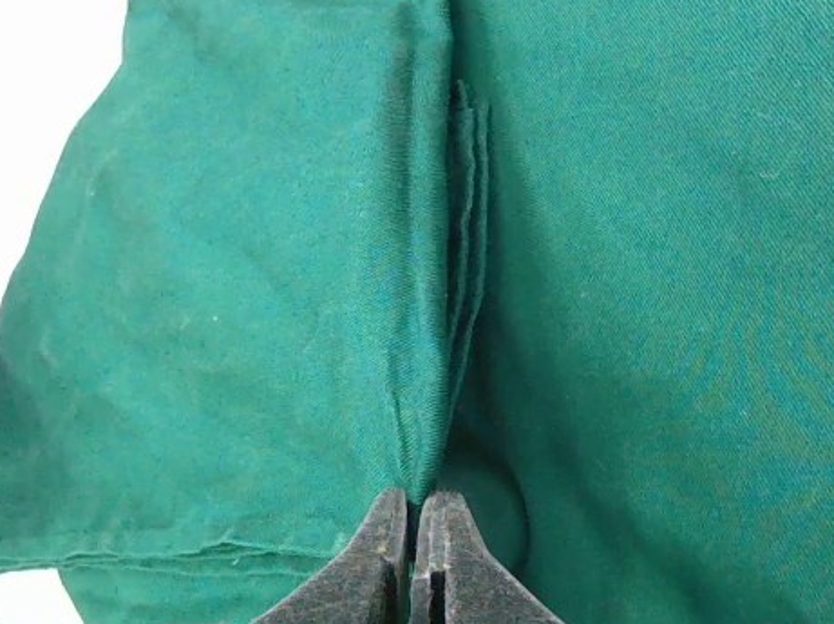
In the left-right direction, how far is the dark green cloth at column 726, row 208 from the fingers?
6.8 cm to the right
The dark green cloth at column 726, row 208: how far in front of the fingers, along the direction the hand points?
5.4 cm
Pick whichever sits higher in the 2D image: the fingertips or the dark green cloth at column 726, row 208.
the dark green cloth at column 726, row 208
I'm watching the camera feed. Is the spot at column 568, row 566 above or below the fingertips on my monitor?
below
